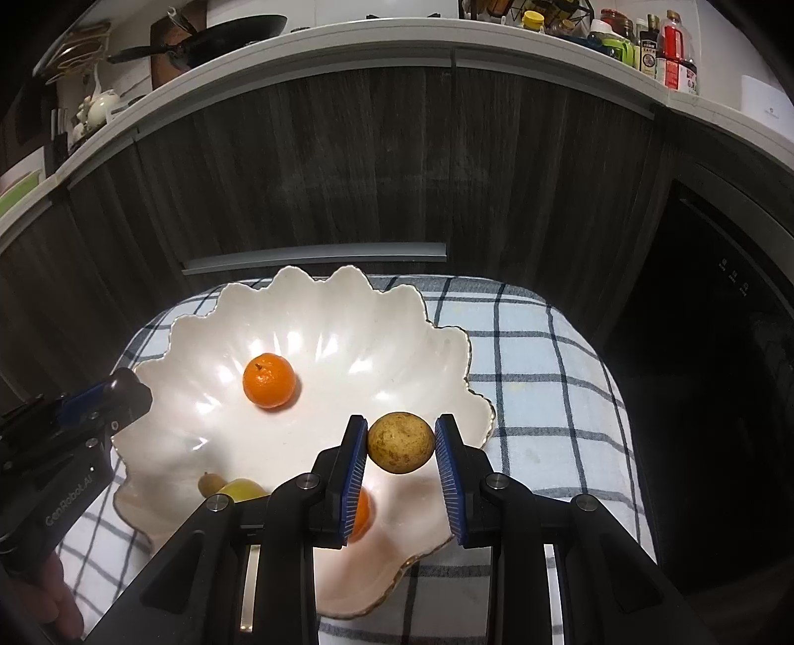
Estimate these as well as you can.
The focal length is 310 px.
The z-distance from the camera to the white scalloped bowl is 0.27 meters.
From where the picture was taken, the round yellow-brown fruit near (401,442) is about 0.11 meters away.
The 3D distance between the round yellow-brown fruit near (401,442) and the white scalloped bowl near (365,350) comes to 0.17 meters.
